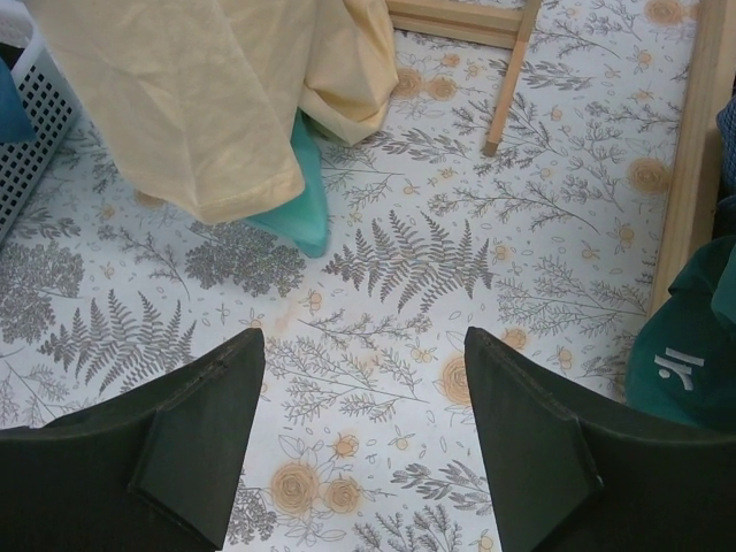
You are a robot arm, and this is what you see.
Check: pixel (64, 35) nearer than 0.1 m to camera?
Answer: No
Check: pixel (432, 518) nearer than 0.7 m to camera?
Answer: Yes
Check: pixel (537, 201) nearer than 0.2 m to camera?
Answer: No
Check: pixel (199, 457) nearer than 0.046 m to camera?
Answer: No
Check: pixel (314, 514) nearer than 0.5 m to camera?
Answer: Yes
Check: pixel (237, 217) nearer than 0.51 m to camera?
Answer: Yes
